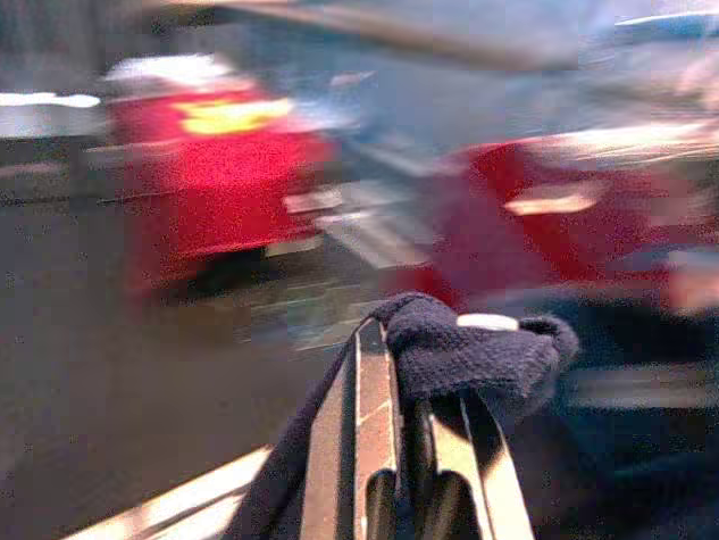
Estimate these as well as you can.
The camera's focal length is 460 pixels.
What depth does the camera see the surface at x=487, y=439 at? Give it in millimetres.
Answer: 70
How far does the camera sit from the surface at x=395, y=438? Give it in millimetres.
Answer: 67
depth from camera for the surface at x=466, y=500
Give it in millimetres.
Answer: 62
